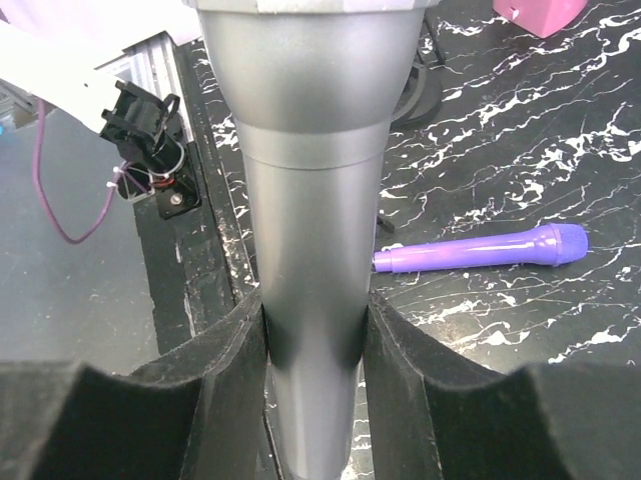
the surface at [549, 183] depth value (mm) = 495
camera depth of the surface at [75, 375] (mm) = 34
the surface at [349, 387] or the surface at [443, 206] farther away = surface at [443, 206]
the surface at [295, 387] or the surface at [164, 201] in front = surface at [295, 387]
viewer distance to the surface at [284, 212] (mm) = 90
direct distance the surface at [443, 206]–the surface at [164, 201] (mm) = 419
